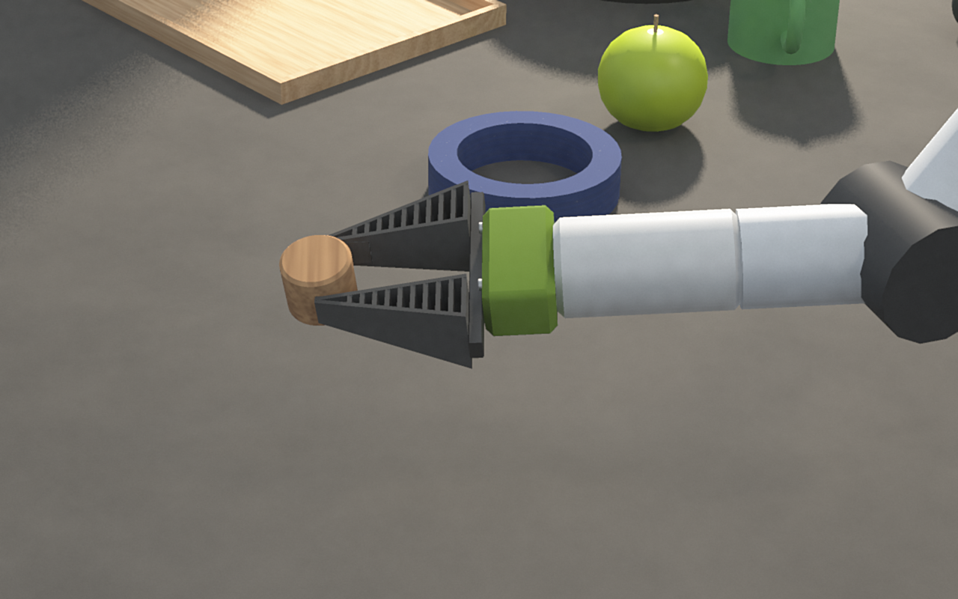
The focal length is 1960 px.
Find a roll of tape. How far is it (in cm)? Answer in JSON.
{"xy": [530, 144], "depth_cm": 112.9}
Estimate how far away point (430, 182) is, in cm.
108.4
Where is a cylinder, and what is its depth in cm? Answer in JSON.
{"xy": [315, 273], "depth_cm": 83.0}
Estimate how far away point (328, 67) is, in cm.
121.1
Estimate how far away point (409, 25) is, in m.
1.296
